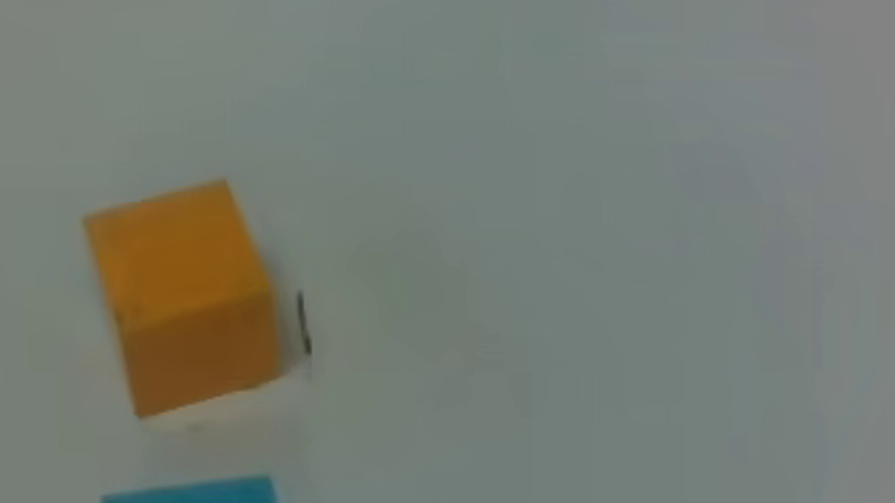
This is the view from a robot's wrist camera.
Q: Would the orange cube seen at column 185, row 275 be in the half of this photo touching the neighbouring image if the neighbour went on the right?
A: no
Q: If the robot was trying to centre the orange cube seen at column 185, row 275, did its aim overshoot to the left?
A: no
